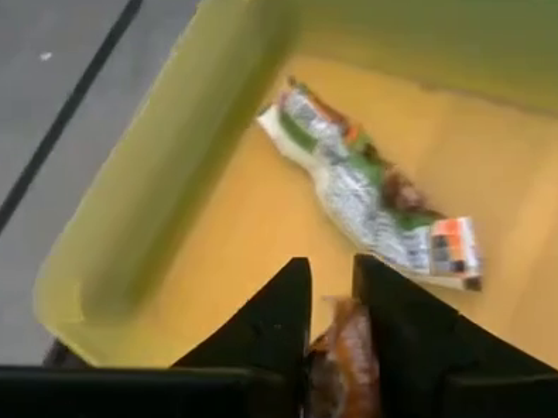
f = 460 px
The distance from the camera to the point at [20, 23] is seventy-two inches.
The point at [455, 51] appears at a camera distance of eight inches.
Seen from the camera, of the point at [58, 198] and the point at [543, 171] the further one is the point at [58, 198].
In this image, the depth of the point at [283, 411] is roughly two inches.
